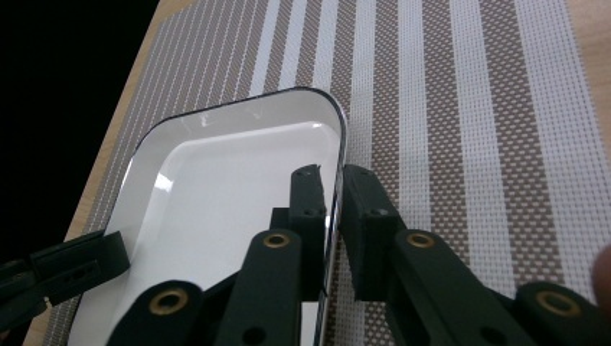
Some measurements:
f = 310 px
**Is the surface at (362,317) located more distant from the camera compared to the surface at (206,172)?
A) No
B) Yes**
A) No

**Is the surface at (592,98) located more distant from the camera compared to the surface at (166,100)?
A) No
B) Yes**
A) No

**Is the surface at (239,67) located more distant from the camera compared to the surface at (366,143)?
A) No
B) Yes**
B) Yes

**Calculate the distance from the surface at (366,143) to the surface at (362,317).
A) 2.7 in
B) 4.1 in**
A) 2.7 in

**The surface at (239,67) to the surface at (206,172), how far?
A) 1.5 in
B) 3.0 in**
B) 3.0 in

